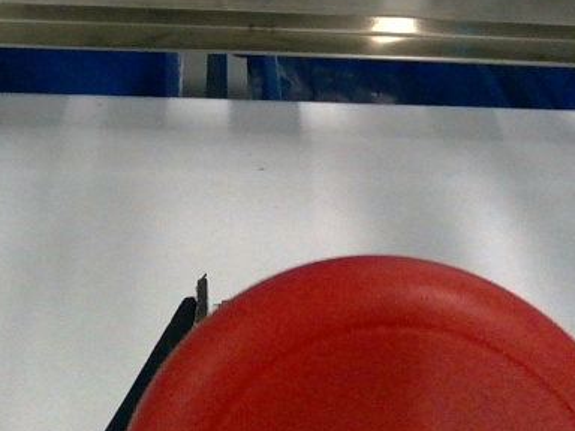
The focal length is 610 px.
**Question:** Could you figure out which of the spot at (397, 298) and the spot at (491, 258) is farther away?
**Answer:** the spot at (491, 258)

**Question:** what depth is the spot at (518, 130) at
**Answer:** 48.9 cm

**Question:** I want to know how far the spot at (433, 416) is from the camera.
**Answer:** 7.2 cm

